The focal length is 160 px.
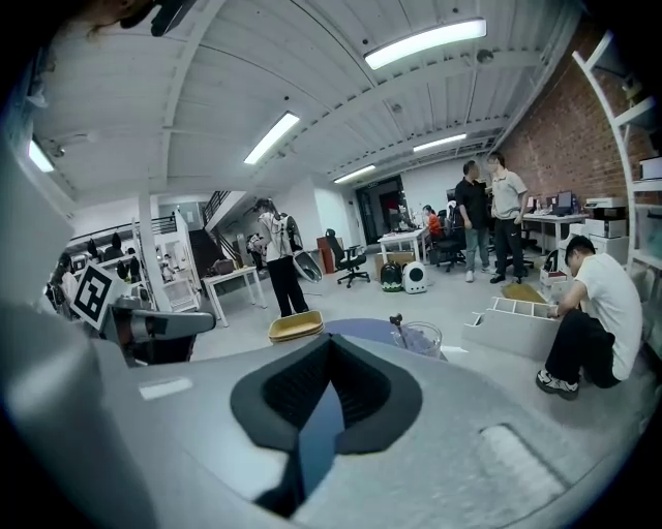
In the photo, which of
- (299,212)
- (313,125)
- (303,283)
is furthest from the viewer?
(299,212)

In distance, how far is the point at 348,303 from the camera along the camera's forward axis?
2132 millimetres

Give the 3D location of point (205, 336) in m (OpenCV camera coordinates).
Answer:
(-1.802, 1.082, 1.758)

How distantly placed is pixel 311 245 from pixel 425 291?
10.270 feet

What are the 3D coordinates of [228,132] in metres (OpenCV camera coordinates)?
(-1.540, -1.902, 1.694)

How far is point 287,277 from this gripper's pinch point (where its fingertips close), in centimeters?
169.0

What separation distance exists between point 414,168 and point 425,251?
2746mm

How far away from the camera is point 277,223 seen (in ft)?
5.268

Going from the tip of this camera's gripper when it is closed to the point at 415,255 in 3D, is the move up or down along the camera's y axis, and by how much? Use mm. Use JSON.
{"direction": "up", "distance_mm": 121}

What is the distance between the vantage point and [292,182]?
4.184m

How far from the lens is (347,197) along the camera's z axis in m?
5.097

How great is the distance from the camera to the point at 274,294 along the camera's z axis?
10.433 feet

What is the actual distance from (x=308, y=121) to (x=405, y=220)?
2517 millimetres

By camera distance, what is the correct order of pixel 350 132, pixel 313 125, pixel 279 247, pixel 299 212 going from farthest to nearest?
pixel 299 212, pixel 350 132, pixel 313 125, pixel 279 247

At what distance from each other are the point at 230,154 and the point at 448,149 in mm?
4963

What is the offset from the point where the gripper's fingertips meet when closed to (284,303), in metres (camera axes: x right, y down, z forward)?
(-0.538, 0.445, 1.651)

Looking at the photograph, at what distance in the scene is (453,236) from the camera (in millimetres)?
2531

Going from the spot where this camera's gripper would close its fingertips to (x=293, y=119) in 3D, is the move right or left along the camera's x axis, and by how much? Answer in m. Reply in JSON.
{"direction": "left", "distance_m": 0.444}

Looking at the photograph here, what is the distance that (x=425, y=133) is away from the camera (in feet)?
8.650

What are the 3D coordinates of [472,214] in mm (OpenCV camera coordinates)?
(1880, -620, 1651)

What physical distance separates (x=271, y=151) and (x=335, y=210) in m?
2.423

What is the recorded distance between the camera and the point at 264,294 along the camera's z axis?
3266 millimetres

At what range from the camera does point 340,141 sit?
2.725 m

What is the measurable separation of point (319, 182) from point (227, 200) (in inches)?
119.29

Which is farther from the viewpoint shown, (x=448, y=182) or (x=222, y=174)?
(x=448, y=182)

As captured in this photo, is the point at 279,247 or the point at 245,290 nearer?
the point at 279,247

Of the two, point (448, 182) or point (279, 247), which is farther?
point (448, 182)
